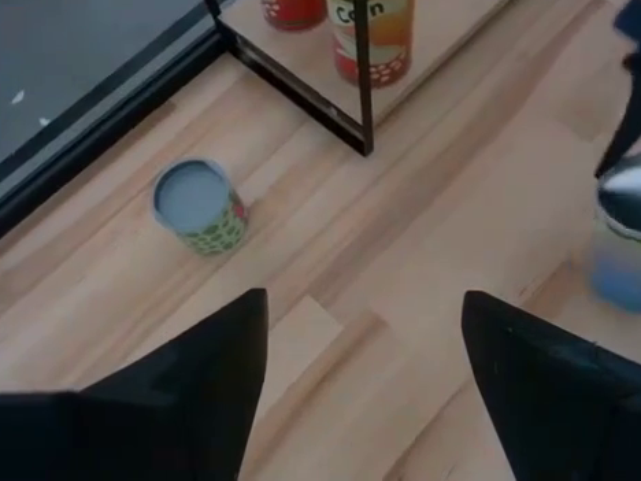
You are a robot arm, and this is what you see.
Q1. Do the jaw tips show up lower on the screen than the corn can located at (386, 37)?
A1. yes

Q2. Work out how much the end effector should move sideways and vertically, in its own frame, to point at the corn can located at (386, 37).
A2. right by 2.9 centimeters, up by 8.4 centimeters

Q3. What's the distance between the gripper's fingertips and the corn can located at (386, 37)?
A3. 27.9 centimeters

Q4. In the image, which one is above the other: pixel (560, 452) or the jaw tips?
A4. the jaw tips

